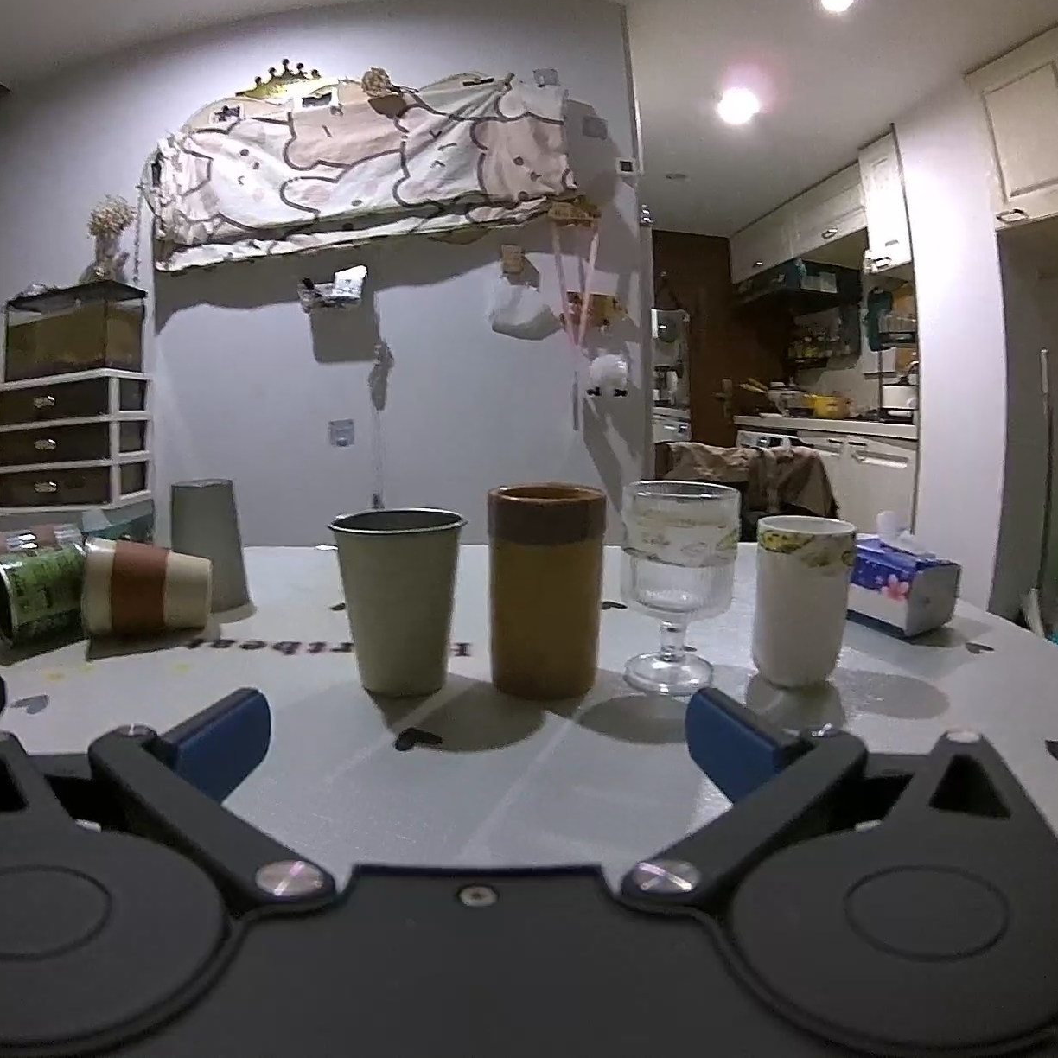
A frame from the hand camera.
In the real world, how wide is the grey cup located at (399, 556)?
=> 63 mm
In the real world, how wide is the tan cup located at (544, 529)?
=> 65 mm
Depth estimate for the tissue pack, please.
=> 417 mm
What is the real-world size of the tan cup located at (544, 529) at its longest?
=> 135 mm
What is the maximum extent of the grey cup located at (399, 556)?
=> 119 mm
